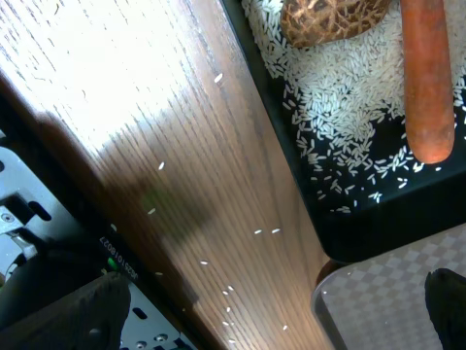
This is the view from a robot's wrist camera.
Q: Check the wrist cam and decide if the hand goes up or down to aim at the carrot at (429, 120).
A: up
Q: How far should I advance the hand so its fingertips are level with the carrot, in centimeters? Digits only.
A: 11.5
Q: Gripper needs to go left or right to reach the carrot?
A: right
